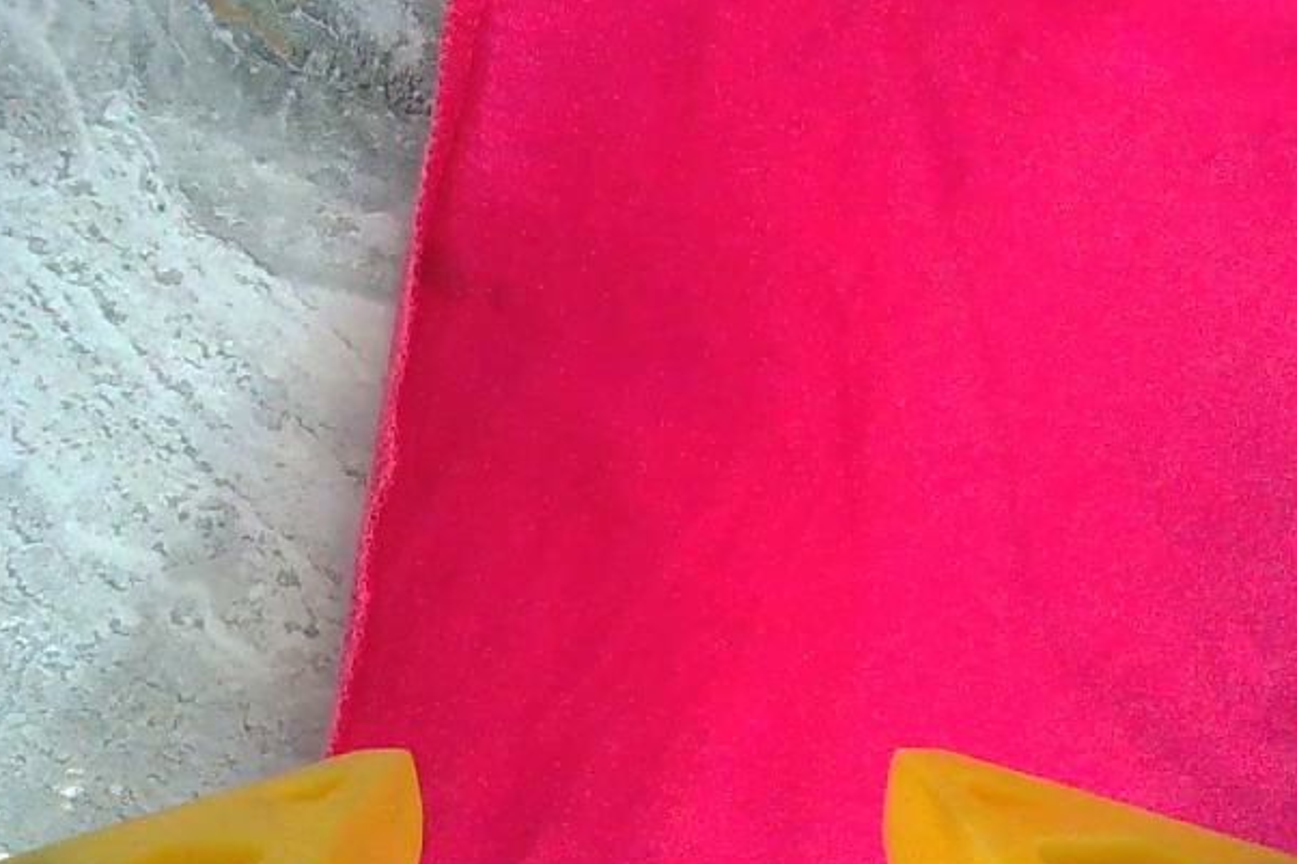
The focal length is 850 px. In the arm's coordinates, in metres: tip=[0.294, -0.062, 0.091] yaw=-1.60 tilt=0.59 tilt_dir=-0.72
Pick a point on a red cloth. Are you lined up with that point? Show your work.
Red cloth: pixel (852, 408)
Going straight down, the gripper lands at: (496, 660)
Error right in the picture: about 0.083 m
Error up in the picture: about 0.050 m
Picture right, in the arm's axes = (cos(yaw), sin(yaw)) = (cos(-1.60), sin(-1.60)) = (-0.029, -1.000)
Picture up, in the arm's axes = (-sin(yaw), cos(yaw)) = (1.000, -0.029)
Move = error right * picture right + error up * picture up = 0.083 * (-0.029, -1.000) + 0.050 * (1.000, -0.029) = (0.048, -0.084) m
Target = tip + move = (0.294, -0.062) + (0.048, -0.084) = (0.342, -0.146) m
Length of the move = sqrt(0.048^2 + (-0.084)^2) = 0.097 m
Lined up (within 0.02 m)? 0.097 >= 0.02, so no
